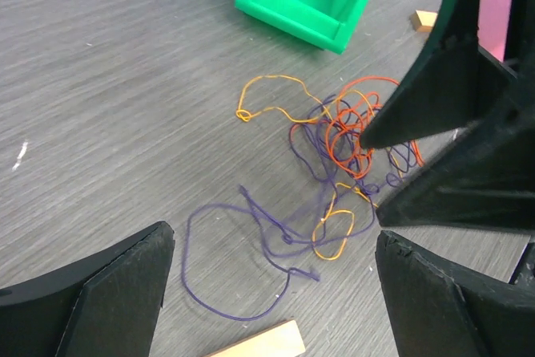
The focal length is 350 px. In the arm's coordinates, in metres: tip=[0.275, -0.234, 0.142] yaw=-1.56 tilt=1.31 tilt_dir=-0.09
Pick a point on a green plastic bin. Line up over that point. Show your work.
Green plastic bin: pixel (319, 20)
Spot straight below the gripper: (216, 284)
Offset right in the picture ≈ 0.076 m
Offset up in the picture ≈ 0.258 m
Picture right, in the arm's axes = (cos(yaw), sin(yaw)) = (cos(-1.56), sin(-1.56)) = (0.011, -1.000)
Picture up, in the arm's axes = (-sin(yaw), cos(yaw)) = (1.000, 0.011)
Move = offset right * picture right + offset up * picture up = 0.076 * (0.011, -1.000) + 0.258 * (1.000, 0.011) = (0.259, -0.073) m
New position = tip + move = (0.275, -0.234) + (0.259, -0.073) = (0.534, -0.307) m
Length of the move = sqrt(0.259^2 + (-0.073)^2) = 0.269 m
Lined up before moving (within 0.02 m)? 0.269 >= 0.02, so no
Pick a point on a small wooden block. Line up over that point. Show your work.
Small wooden block: pixel (259, 353)
Spot straight below the gripper: (216, 284)
Offset right in the picture ≈ 0.030 m
Offset up in the picture ≈ -0.047 m
Picture right, in the arm's axes = (cos(yaw), sin(yaw)) = (cos(-1.56), sin(-1.56)) = (0.011, -1.000)
Picture up, in the arm's axes = (-sin(yaw), cos(yaw)) = (1.000, 0.011)
Move = offset right * picture right + offset up * picture up = 0.030 * (0.011, -1.000) + (-0.047) * (1.000, 0.011) = (-0.047, -0.031) m
New position = tip + move = (0.275, -0.234) + (-0.047, -0.031) = (0.228, -0.265) m
Length of the move = sqrt((-0.047)^2 + (-0.031)^2) = 0.056 m
Lined up before moving (within 0.02 m)? 0.056 >= 0.02, so no
